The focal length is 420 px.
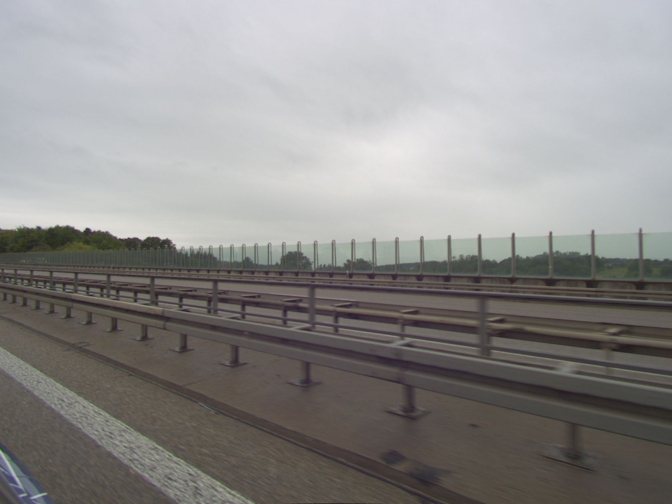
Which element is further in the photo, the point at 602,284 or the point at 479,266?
the point at 479,266

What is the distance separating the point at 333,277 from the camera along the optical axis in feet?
108

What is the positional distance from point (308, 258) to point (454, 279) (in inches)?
520

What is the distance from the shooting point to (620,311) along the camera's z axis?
55.7ft

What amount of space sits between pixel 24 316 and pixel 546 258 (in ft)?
75.3

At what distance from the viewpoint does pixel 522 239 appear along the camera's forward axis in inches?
938

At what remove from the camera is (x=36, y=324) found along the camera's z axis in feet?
29.8

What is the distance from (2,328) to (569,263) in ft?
77.0

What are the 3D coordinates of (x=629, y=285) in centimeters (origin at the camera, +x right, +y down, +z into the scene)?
(1419, 159, 2024)

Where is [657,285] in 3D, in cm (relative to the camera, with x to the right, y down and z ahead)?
(1501, 151, 1950)

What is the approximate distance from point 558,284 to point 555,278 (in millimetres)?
365

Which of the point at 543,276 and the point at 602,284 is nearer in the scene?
the point at 602,284

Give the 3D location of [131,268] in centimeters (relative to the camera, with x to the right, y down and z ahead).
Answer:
(-2850, 224, 5855)

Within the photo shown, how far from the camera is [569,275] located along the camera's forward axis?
870 inches

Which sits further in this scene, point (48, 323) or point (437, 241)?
point (437, 241)

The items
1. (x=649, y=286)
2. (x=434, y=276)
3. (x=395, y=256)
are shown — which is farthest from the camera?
(x=395, y=256)

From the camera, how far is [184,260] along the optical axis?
49626mm

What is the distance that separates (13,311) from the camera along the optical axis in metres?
11.3

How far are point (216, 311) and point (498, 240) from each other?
17765mm

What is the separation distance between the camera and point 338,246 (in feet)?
108

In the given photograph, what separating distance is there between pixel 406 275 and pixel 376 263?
3.01 metres

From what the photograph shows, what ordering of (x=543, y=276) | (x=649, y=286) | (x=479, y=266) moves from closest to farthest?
(x=649, y=286)
(x=543, y=276)
(x=479, y=266)

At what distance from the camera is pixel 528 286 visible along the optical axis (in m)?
23.3
